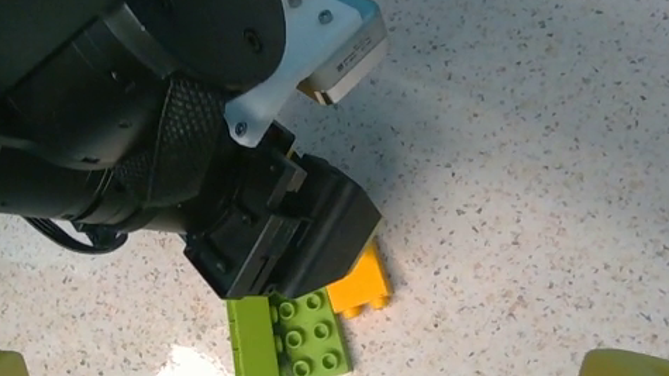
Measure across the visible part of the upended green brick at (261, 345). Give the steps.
Real size ≈ 2.5 cm
Opposite edges: (233, 349), (279, 343)
Size in the image = √((279 - 233)² + (349 - 343)²) = 46 px
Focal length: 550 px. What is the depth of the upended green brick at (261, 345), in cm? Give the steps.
Distance from the camera = focal length · real size / size in the image = 550 · 2.5 / 46 = 29.9 cm
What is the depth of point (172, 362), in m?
0.339
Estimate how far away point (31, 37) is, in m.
0.106
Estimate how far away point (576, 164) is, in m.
0.280
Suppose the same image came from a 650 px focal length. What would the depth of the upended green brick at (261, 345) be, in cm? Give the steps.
Distance from the camera = focal length · real size / size in the image = 650 · 2.5 / 46 = 35.3 cm
